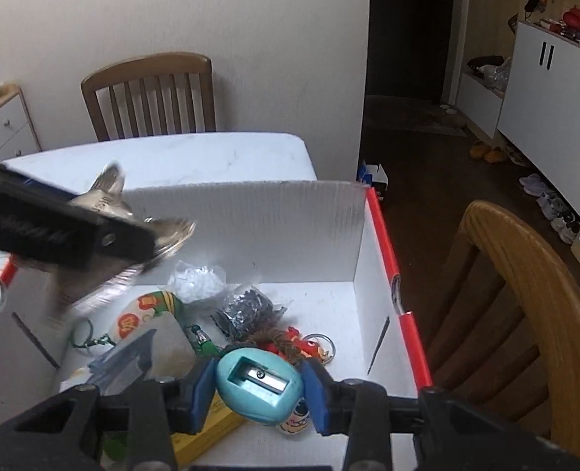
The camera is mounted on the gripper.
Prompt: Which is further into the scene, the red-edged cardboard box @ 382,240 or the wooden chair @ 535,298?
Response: The wooden chair.

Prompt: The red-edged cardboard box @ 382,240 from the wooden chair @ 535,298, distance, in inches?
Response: 10.1 in.

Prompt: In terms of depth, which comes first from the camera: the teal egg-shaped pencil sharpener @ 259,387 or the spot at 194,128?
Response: The teal egg-shaped pencil sharpener @ 259,387.

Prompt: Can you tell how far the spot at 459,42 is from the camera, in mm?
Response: 2370 mm.

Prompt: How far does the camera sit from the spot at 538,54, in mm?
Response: 1556 mm.

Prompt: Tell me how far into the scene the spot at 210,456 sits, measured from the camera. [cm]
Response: 21.8 cm.

